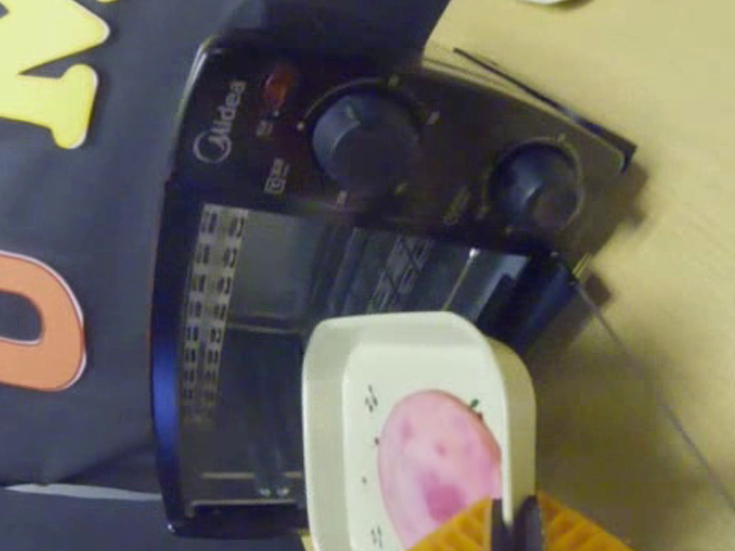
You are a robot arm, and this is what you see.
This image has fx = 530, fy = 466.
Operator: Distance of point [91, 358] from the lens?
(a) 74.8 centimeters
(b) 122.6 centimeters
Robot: a
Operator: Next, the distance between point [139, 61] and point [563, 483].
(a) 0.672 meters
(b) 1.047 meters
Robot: a
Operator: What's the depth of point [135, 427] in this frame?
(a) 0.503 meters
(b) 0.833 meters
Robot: b
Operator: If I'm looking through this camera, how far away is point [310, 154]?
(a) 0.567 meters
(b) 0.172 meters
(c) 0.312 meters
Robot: b
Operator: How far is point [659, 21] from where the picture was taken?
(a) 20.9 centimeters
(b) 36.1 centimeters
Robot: a
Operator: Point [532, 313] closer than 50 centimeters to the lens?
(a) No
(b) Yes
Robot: b
